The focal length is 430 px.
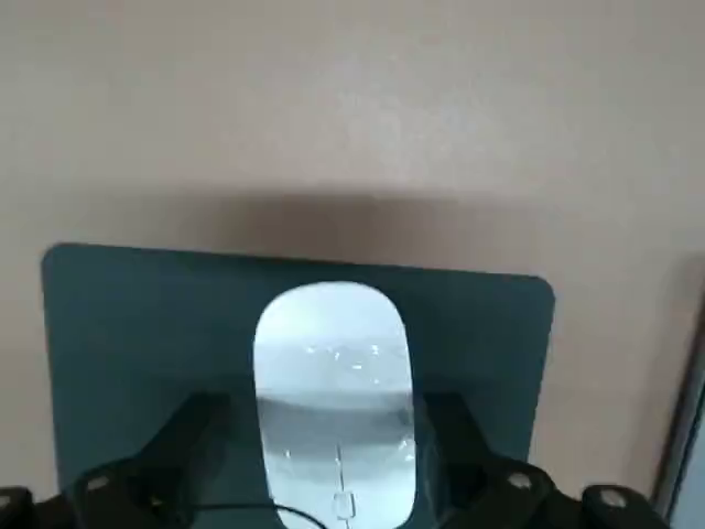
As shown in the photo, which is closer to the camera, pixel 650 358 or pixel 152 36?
pixel 152 36

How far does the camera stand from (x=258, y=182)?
166mm

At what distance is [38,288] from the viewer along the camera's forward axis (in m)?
0.176

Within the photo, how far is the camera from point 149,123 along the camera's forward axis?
6.39 inches

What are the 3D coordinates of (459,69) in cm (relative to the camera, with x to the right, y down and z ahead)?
(3.9, -7.4, 15.7)

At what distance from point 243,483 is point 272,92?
6.59 inches

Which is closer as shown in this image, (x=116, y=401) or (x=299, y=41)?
(x=299, y=41)

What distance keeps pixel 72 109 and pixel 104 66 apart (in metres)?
0.021

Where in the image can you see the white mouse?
[334,397]

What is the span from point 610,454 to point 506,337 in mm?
75

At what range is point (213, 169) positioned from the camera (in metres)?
0.165

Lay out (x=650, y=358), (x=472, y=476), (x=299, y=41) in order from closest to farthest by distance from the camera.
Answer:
1. (x=472, y=476)
2. (x=299, y=41)
3. (x=650, y=358)

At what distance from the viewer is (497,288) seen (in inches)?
6.76

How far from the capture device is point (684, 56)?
155 millimetres

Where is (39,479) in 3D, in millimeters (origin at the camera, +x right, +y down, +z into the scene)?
(-145, 96, 193)

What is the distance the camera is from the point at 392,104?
16.0 centimetres

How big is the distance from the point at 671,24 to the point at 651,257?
8.5 centimetres

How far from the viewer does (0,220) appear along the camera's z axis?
0.170 meters
